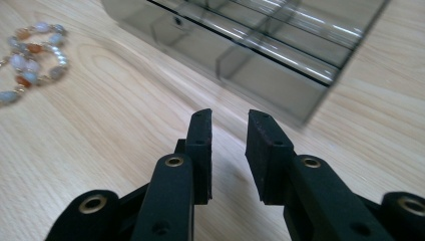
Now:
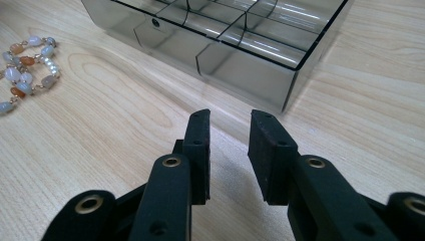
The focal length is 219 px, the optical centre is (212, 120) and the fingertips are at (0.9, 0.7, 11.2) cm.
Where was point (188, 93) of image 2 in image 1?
[204, 97]
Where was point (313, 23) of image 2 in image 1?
[333, 33]
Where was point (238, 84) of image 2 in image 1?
[257, 92]
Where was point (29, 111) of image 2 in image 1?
[35, 103]
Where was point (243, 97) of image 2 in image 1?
[261, 106]
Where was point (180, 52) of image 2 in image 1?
[197, 52]
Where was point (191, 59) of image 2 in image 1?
[210, 61]
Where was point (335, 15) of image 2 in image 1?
[366, 30]
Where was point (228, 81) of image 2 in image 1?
[246, 88]
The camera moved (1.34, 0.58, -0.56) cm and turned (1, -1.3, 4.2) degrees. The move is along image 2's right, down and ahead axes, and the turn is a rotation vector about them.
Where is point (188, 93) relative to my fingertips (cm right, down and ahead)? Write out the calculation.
Same point in image 1: (204, 97)
Lens distortion: small
With the camera's turn undone = (204, 97) rotated by (-1, 1.3, -4.2) degrees = (207, 101)
Parallax in x = 207 - 188 = 19 px
Pixels from centre = 207 - 212 = -5 px
Depth = (focal length * move right - pixels from centre * move ahead) / parallax = (219 * 1.34 - (-5) * (-0.56)) / 19 = (293.46 - 2.8) / 19 = 290.66 / 19 = 15.3 cm
Right of the camera = (x - centre x) * depth / focal length = (188 - 212) * 15.3 / 219 = -1.7 cm
Down from the camera = (y - centre y) * depth / focal length = (93 - 120) * 15.3 / 219 = -1.9 cm
From the fingertips = (right, down, depth) - fingertips = (-1.7, -1.9, 15.3) - (0.9, 0.7, 11.2) = (-2.6, -2.6, 4.1) cm
Is that point where the fingertips would close? no
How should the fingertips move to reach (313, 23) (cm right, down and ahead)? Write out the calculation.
Same point in image 1: (333, 33)
Lens distortion: small
With the camera's turn undone = (333, 33) rotated by (-1, 1.3, -4.2) degrees = (332, 28)
Parallax in x = 332 - 313 = 19 px
Pixels from centre = 332 - 212 = 120 px
Depth = (focal length * move right - pixels from centre * move ahead) / parallax = (219 * 1.34 - 120 * (-0.56)) / 19 = (293.46 - (-67.2)) / 19 = 360.66 / 19 = 19.0 cm
Right of the camera = (x - centre x) * depth / focal length = (313 - 212) * 19.0 / 219 = 8.8 cm
Down from the camera = (y - centre y) * depth / focal length = (23 - 120) * 19.0 / 219 = -8.4 cm
From the fingertips = (right, down, depth) - fingertips = (8.8, -8.4, 19.0) - (0.9, 0.7, 11.2) = (7.9, -9.1, 7.8) cm
Is that point where the fingertips would close? no
